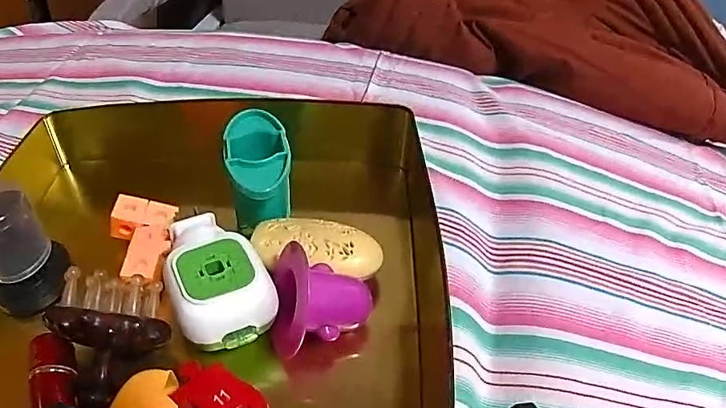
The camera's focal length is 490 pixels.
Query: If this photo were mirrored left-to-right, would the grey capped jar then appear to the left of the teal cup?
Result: no
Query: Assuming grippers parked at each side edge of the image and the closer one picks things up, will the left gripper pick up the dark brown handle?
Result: yes
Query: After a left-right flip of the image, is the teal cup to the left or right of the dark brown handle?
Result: left
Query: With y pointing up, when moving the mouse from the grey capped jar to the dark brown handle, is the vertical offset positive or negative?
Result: negative
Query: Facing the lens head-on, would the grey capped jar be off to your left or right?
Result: right
